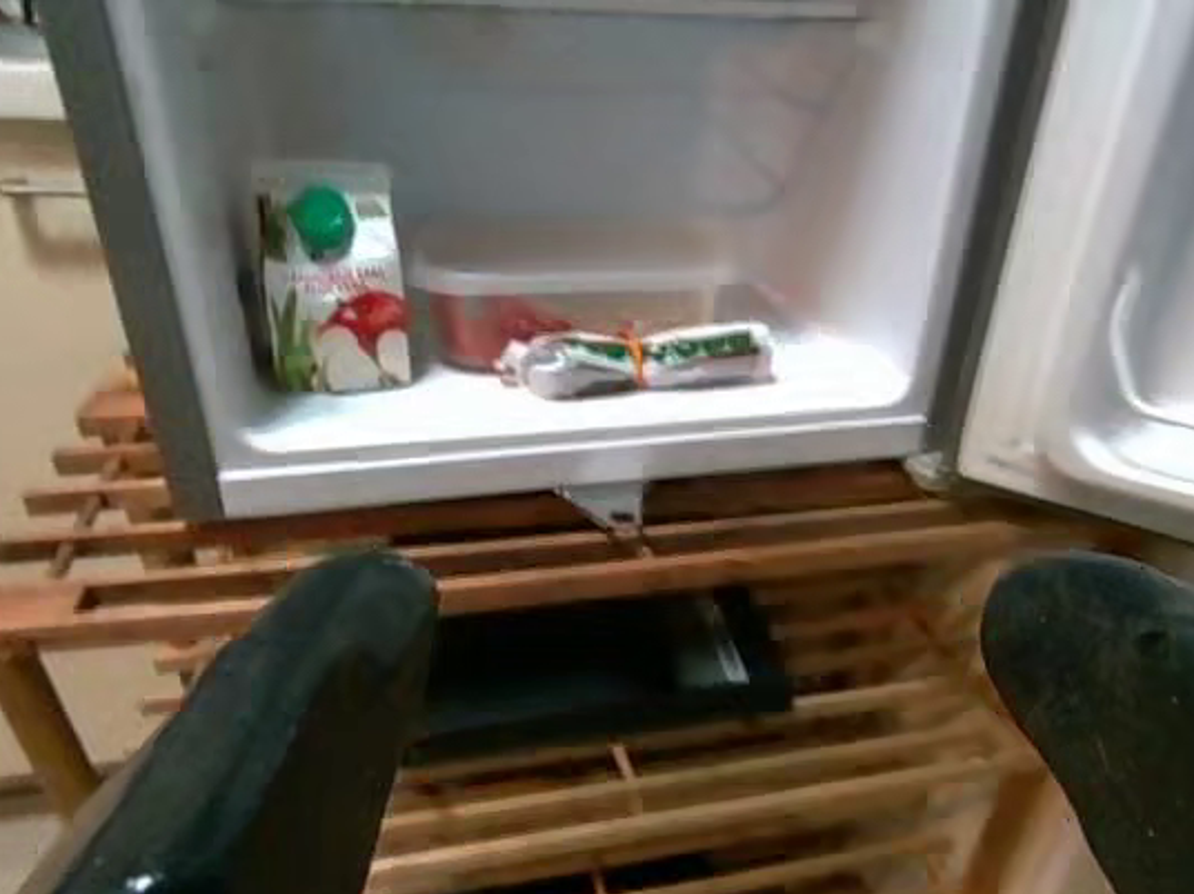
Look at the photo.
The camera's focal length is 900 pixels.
**I need the length of the juice carton. In centimetres, please. Leave out the unit.**
11.4

**Set the gripper width for the juice carton: how wide is it? In centimetres, please. Leave out the unit.**
6.7

**Compute the depth of the wrapped green packet in camera coordinates. In centimetres, please. Leave out the unit.**
48.4

**Tell me the distance between the juice carton and the wrapped green packet. In centimetres, please. Leave out the unit.**
16.5

